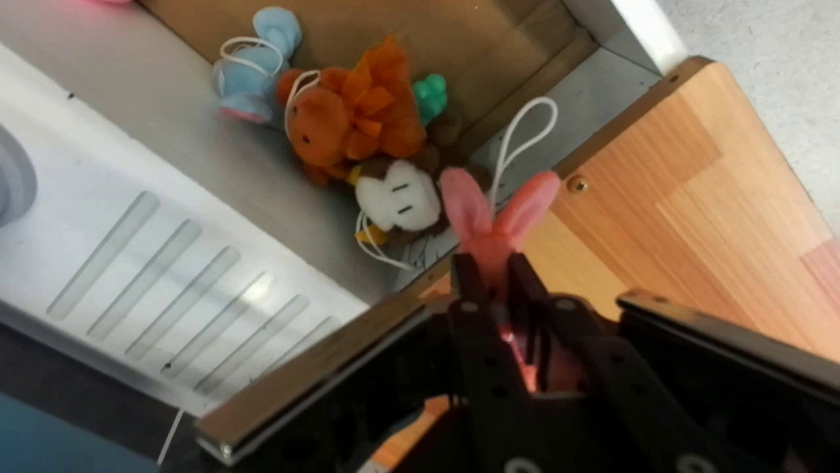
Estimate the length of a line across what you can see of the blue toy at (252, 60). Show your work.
Physical span ≈ 3.1 cm
Endpoints: (220, 50), (283, 71)
Span in pixels = √((283 − 220)² + (71 − 50)²) = 66 px
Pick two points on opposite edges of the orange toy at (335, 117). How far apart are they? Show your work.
Physical span ≈ 5.7 cm
Endpoints: (287, 133), (411, 92)
Span in pixels = √((411 − 287)² + (133 − 92)²) = 131 px
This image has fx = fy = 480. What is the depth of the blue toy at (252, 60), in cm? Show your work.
Distance from the camera = focal length × physical span / span in pixels = 480 × 3.1 / 66 = 22.5 cm
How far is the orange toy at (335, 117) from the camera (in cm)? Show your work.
Distance from the camera = focal length × physical span / span in pixels = 480 × 5.7 / 131 = 20.9 cm
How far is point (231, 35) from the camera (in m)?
0.227
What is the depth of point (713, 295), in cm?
20.9
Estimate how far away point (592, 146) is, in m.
0.178
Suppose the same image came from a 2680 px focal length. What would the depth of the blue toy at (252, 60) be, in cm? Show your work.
Distance from the camera = focal length × physical span / span in pixels = 2680 × 3.1 / 66 = 125.9 cm
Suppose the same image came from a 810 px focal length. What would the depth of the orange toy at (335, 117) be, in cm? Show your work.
Distance from the camera = focal length × physical span / span in pixels = 810 × 5.7 / 131 = 35.2 cm
